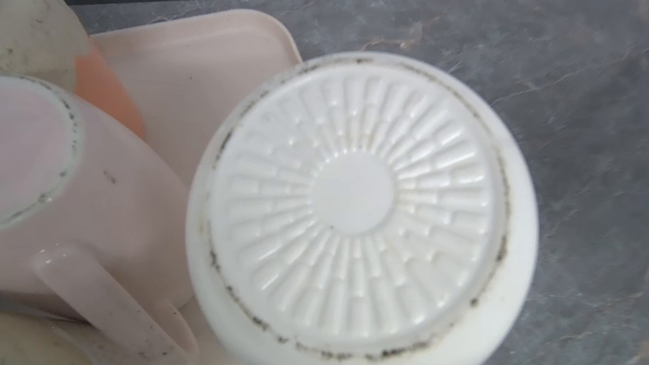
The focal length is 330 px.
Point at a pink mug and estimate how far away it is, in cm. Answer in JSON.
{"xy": [32, 194], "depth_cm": 9.5}
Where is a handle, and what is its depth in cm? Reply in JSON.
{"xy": [156, 336], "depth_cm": 13.0}
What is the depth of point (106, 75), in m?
0.177
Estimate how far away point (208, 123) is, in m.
0.224
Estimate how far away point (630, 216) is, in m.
0.256
